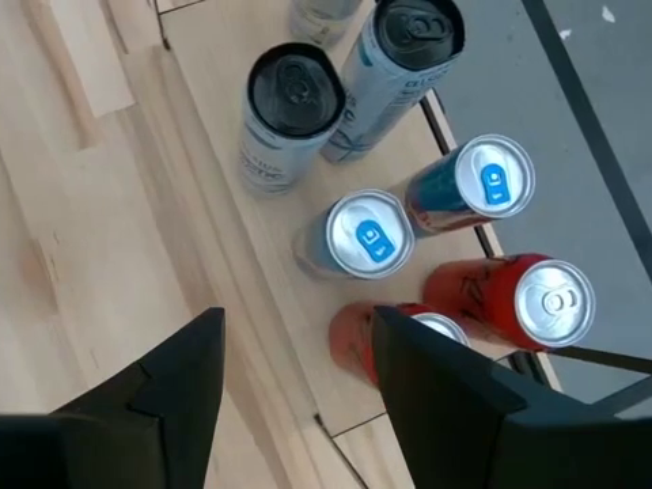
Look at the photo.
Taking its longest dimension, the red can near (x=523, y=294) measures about 12.0 cm.
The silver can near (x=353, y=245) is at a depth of 25.7 cm.
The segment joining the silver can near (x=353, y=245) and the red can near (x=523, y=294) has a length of 11.6 cm.
